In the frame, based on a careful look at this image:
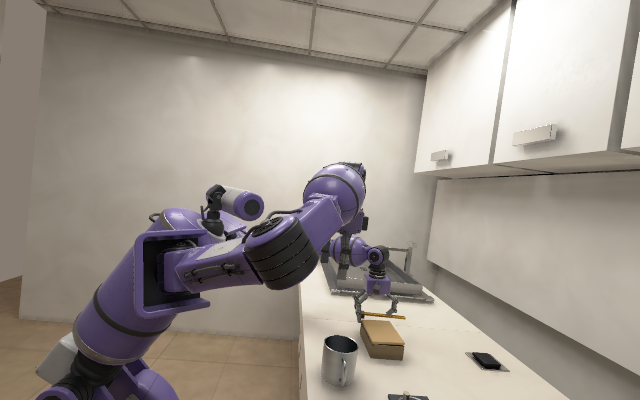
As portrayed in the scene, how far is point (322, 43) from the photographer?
231.6 centimetres

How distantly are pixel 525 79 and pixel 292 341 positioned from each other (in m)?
2.549

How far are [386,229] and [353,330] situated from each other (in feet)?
5.400

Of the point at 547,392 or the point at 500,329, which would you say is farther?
the point at 500,329

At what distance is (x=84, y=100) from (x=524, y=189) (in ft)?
10.801

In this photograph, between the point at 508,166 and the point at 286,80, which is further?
the point at 286,80

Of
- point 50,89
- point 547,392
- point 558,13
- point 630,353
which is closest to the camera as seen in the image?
point 547,392

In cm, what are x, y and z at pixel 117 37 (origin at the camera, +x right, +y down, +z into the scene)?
(-167.5, -134.4, 241.0)

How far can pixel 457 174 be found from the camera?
2.203 meters

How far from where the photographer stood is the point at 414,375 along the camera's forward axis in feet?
2.912

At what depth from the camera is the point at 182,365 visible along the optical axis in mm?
2122

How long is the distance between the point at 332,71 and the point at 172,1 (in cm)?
128.3

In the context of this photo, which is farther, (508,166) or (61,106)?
(61,106)

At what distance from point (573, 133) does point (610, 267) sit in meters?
0.575

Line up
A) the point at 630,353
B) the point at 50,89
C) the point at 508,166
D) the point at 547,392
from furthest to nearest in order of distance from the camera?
the point at 50,89
the point at 508,166
the point at 630,353
the point at 547,392

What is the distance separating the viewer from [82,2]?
2.161 metres

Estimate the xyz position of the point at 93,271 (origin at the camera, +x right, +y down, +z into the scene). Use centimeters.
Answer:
(-192.6, 60.8, 247.8)

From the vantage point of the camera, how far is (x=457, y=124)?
6.211ft

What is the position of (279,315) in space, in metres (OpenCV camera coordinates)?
(-0.366, 1.045, 2.635)

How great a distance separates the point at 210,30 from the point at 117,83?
0.902 meters

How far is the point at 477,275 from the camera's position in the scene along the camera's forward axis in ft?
6.469

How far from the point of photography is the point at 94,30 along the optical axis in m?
2.393

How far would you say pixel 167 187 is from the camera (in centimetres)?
250.0
